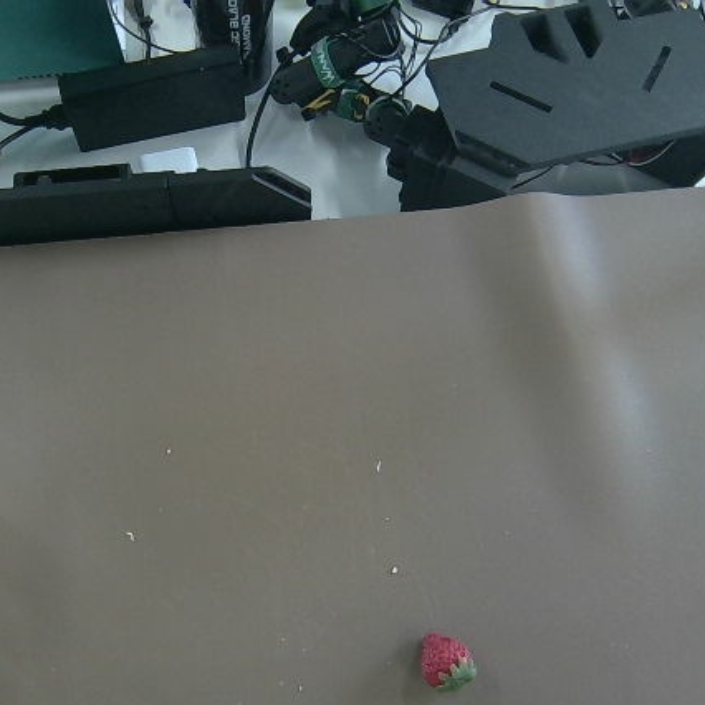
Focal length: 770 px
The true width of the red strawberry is 1.2 in.
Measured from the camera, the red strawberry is 18.3 in away.
